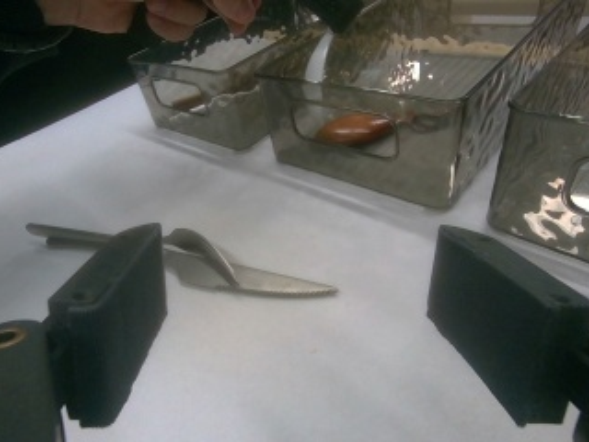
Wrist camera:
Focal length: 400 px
**Find the depth of the spot at pixel [291, 251].**
10.2 in

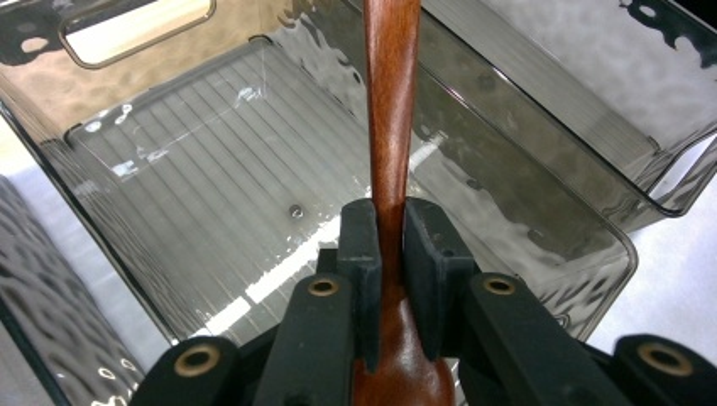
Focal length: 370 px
**Find the depth of the spot at pixel [186, 273].**
7.6 in

